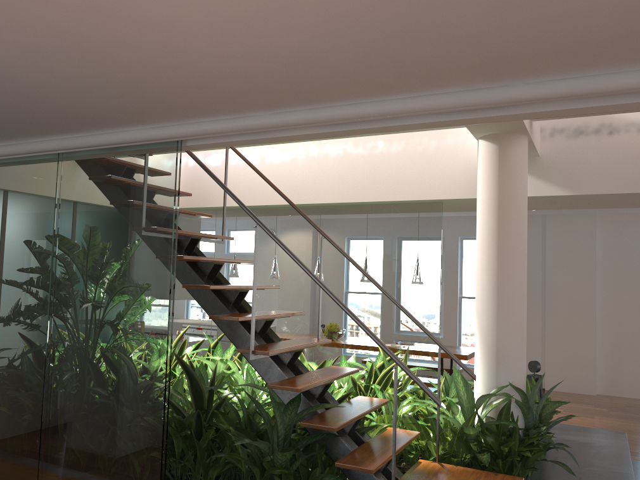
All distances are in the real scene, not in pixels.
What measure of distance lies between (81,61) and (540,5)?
1.58 meters

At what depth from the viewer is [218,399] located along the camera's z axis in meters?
3.74

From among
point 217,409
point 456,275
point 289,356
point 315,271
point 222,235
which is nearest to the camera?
point 289,356

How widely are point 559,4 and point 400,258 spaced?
139 inches

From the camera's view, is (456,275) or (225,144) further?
(456,275)

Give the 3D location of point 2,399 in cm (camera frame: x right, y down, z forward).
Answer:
(-196, 99, 346)

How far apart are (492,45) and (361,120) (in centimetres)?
78

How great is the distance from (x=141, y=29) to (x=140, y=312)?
5.49ft

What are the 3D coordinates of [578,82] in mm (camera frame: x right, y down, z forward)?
(934, -572, 2035)

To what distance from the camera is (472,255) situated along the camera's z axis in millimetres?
9339

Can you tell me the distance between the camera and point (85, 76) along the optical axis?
87.7 inches

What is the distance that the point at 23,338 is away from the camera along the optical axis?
135 inches

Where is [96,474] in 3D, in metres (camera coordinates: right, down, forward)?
(-1.22, 1.28, 3.07)

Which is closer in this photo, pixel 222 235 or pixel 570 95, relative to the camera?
pixel 570 95

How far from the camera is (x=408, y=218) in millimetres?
4966

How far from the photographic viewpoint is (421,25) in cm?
169

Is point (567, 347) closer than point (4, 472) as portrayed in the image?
No

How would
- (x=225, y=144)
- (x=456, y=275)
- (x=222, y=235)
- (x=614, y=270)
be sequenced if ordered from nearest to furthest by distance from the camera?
(x=225, y=144) < (x=222, y=235) < (x=614, y=270) < (x=456, y=275)

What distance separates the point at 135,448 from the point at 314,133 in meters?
1.89

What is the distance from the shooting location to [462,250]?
9.40m

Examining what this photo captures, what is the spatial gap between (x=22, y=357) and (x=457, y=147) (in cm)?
353

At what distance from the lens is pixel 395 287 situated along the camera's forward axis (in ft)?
16.3

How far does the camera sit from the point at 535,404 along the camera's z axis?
12.9ft
